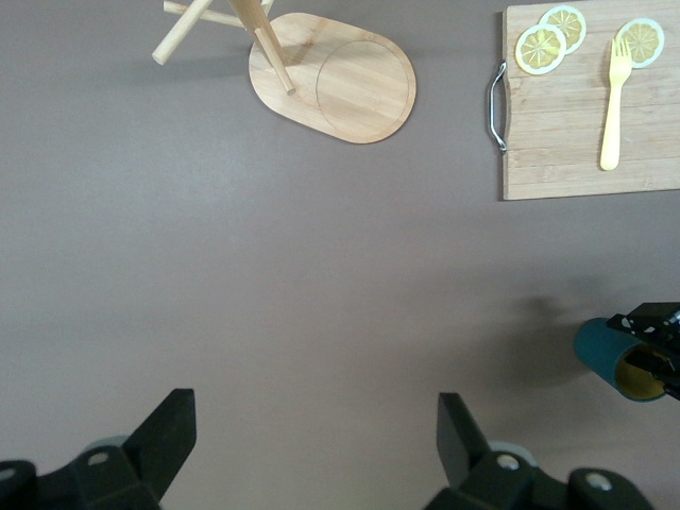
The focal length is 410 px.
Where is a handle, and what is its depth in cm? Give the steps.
Position in the image: (612, 126)
Edge pixels: (608, 170), (616, 88)
Apparent size = √((616 − 608)² + (170 − 88)²) = 82 px
Actual size ≈ 10.2 cm
Depth = focal length × actual size ÷ apparent size = 410 × 10.2 ÷ 82 = 51.0 cm
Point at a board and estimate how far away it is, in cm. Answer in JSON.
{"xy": [556, 111], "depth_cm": 52.5}
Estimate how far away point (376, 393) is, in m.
0.61
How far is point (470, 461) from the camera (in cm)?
11.3
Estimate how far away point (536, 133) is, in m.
0.53
